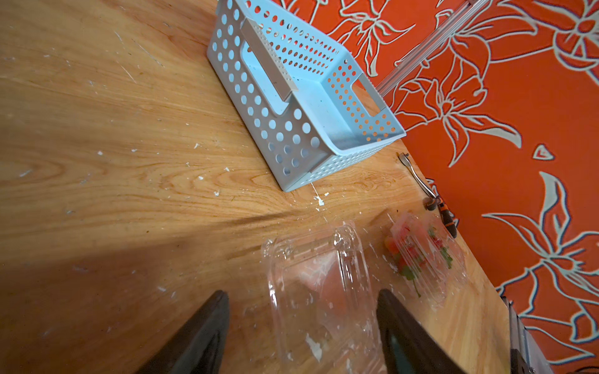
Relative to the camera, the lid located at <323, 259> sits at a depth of 22.0 centimetres.
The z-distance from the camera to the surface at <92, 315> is 10.3 centimetres.
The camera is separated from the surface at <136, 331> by 11.0 centimetres.
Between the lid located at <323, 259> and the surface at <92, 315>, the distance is 17.3 centimetres.
